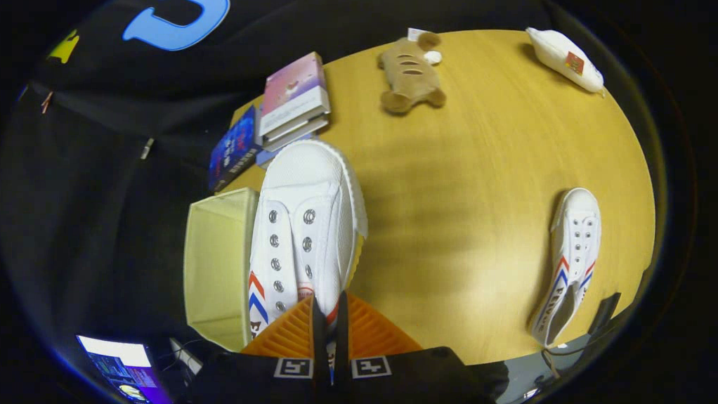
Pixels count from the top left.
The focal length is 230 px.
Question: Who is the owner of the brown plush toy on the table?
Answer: The owner of the brown plush toy cannot be determined from the photograph.

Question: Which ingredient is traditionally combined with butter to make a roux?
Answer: Flour

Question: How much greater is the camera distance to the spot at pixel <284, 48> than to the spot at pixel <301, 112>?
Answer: The difference in camera distance, the spot at pixel <284, 48> minus the spot at pixel <301, 112>, is 12.9 cm.

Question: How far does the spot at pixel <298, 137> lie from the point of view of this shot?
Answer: In this image, the depth of the spot at pixel <298, 137> is roughly 46.0 cm.

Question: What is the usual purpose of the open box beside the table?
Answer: An open box of this kind is normally used for storing and organising items.

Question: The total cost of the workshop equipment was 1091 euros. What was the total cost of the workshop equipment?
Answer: The total cost of the workshop equipment was 1091 euros.

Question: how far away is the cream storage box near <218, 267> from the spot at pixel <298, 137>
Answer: The spot at pixel <298, 137> and the cream storage box near <218, 267> are 36.0 cm apart.

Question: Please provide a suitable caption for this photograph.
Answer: A gripper holds a white canvas shoe above a wooden table on which various objects are placed.

